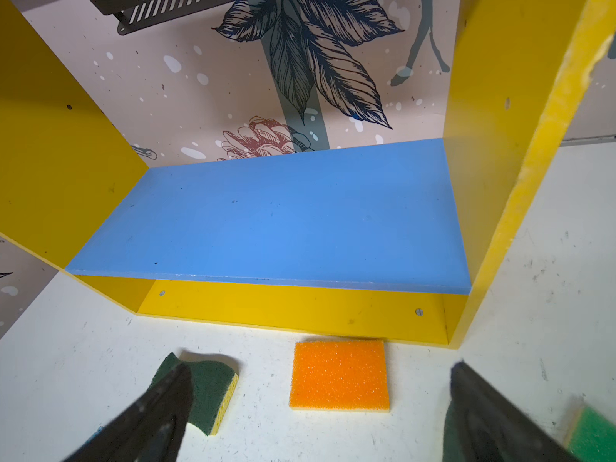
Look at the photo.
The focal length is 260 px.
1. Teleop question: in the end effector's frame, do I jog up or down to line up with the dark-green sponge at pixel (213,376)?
down
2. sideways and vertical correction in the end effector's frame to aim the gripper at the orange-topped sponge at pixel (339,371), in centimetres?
2.1 centimetres right; 19.4 centimetres down
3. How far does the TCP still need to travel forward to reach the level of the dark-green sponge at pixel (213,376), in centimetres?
15.9 centimetres
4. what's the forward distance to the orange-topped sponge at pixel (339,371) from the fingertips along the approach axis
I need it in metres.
0.145 metres
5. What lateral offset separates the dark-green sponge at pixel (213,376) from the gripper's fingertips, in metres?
0.142 metres left
